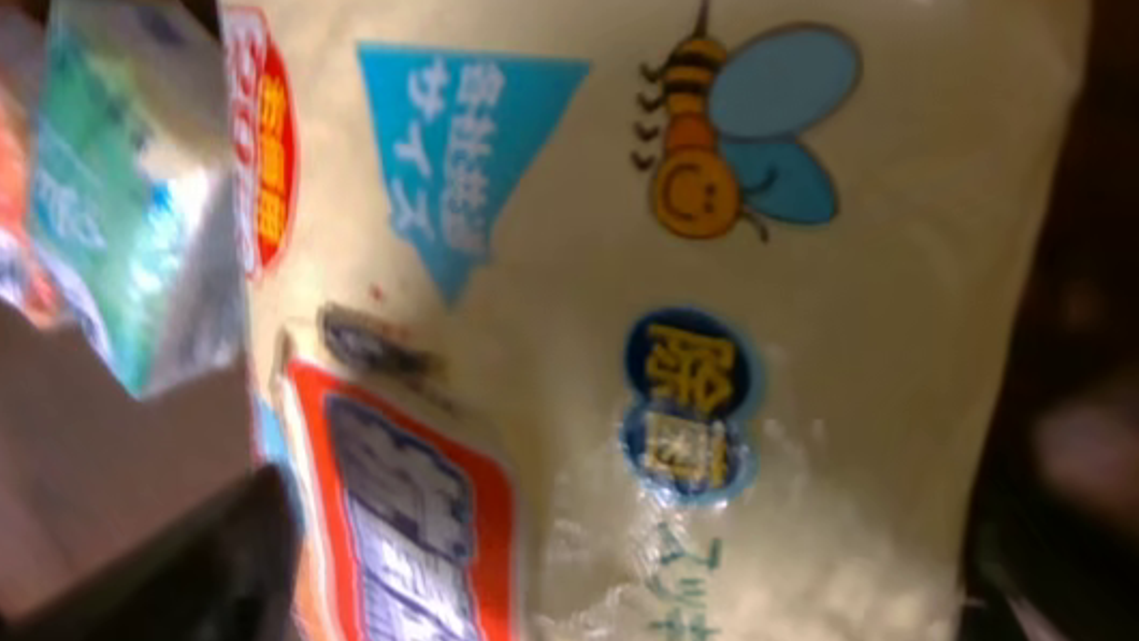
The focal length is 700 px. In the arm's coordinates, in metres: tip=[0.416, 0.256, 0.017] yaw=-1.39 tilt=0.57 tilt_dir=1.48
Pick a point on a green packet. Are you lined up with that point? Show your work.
Green packet: at (132, 216)
Going straight down, the gripper lands at: (581, 509)
Error right in the picture ≈ -0.097 m
Error up in the picture ≈ 0.030 m
Picture right, in the arm's axes = (cos(yaw), sin(yaw)) = (cos(-1.39), sin(-1.39)) = (0.180, -0.984)
Picture up, in the arm's axes = (-sin(yaw), cos(yaw)) = (0.984, 0.180)
Move = error right * picture right + error up * picture up = -0.097 * (0.180, -0.984) + 0.030 * (0.984, 0.180) = (0.012, 0.101) m
New position = tip + move = (0.416, 0.256) + (0.012, 0.101) = (0.428, 0.357) m
Distance to move = sqrt(0.012^2 + 0.101^2) = 0.102 m
Lined up (within 0.02 m)? 0.102 >= 0.02, so no
